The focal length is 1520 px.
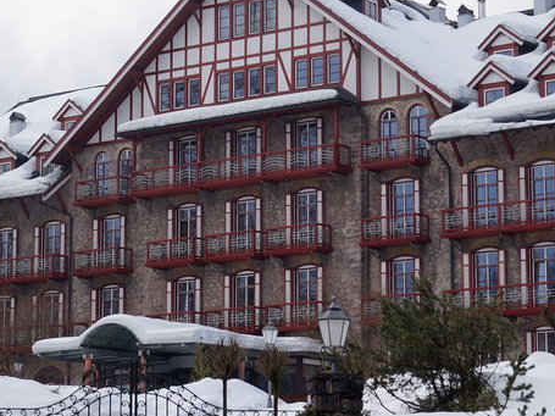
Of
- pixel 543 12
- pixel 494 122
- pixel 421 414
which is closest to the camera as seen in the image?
pixel 421 414

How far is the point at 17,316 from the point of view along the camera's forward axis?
170ft

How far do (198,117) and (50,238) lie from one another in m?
8.60

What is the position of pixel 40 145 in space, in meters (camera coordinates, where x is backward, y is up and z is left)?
(-54.08, 2.22, 8.45)

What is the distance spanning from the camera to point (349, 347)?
1058 inches

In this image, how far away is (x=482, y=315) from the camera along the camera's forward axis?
74.4ft

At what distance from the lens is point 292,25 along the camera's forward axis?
46.8m

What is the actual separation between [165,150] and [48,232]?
19.5 feet

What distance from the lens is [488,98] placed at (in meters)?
43.6

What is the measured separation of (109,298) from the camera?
50522 millimetres

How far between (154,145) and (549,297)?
15080mm

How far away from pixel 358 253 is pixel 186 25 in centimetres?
981

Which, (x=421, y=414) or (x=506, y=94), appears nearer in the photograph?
(x=421, y=414)

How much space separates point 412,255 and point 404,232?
78cm

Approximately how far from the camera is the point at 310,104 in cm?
4508

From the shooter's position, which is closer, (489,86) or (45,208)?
(489,86)

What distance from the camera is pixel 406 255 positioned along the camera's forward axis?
4436 centimetres

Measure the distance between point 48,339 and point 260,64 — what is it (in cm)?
1074

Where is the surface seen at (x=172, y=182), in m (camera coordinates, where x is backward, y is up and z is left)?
(-48.78, 0.82, 3.37)

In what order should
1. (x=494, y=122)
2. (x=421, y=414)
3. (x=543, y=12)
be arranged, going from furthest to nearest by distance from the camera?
(x=543, y=12), (x=494, y=122), (x=421, y=414)

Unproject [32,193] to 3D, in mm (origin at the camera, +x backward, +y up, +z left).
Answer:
(-52037, 504, 8431)

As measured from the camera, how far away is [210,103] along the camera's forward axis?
48179 millimetres

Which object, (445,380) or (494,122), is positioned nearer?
(445,380)
